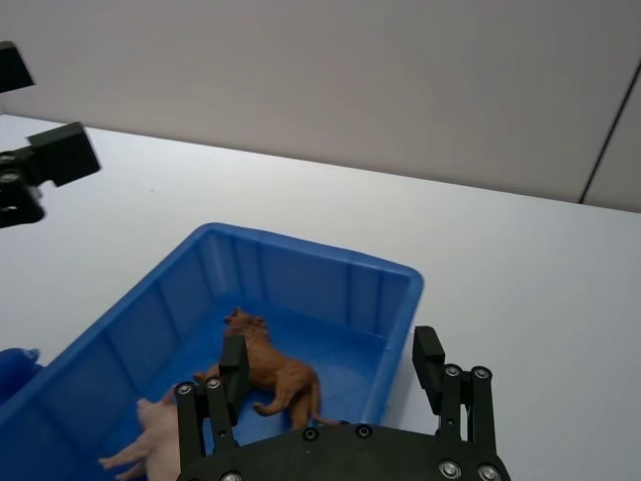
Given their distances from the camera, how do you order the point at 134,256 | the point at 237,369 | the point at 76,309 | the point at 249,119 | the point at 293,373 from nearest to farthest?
the point at 237,369, the point at 293,373, the point at 76,309, the point at 134,256, the point at 249,119

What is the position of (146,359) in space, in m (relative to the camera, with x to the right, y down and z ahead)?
(-0.125, 0.085, 0.283)

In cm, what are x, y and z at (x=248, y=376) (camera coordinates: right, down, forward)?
(-3.0, 5.7, 16.8)

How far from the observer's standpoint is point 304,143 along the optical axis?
56.6cm

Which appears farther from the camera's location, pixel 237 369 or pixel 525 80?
pixel 525 80

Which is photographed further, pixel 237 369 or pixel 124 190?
pixel 124 190

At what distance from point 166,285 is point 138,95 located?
0.450m

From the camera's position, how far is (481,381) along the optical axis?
0.482 feet

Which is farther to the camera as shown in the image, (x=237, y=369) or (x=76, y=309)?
(x=76, y=309)

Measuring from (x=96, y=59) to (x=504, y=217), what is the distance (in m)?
0.622

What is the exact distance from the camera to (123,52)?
57.6cm

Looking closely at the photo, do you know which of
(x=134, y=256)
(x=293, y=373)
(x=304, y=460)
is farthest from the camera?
(x=134, y=256)

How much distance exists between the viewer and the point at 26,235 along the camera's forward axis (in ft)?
1.431

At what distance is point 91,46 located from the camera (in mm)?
591

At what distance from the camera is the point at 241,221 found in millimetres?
454

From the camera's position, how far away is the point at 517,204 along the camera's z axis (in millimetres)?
463

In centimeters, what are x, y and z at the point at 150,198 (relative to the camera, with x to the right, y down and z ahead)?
(-21.2, -5.2, 49.3)

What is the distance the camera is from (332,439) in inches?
4.33

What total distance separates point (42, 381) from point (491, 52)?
0.473 m

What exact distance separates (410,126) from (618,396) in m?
0.345

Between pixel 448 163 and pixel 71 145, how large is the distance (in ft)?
1.442

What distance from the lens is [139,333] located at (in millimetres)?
272

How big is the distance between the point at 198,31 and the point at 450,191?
0.389m
